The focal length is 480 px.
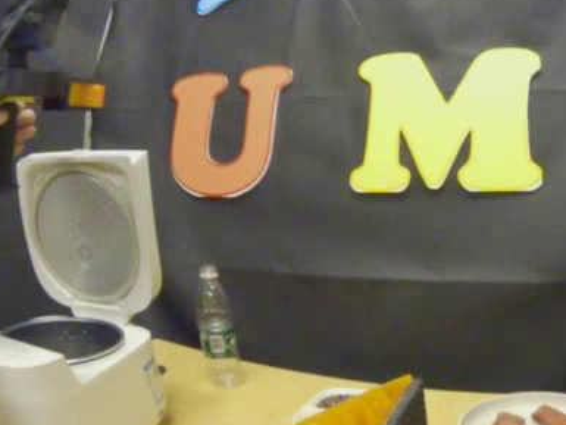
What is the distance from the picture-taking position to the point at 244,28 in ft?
3.277

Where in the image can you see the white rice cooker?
[59, 394]

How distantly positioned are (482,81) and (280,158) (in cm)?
43.0

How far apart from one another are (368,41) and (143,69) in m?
0.550

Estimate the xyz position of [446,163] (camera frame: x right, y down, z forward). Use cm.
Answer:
(28.7, -9.8, 78.6)

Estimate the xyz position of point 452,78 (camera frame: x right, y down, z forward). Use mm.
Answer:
(298, -284, 796)

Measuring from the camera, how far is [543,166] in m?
0.690

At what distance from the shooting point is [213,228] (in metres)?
0.995

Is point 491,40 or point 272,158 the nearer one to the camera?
point 491,40

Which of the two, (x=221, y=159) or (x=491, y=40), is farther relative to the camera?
(x=221, y=159)

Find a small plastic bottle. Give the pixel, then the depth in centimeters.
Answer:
(219,330), 76.3 centimeters

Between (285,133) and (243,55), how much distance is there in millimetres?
236

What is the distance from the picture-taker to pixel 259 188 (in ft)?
3.169

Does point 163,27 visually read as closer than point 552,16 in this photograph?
No

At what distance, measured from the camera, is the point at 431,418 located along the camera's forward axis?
58.7cm

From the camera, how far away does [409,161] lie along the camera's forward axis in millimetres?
829

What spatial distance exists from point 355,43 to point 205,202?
0.478 m

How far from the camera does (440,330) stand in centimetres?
77.8

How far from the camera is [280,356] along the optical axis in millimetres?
944
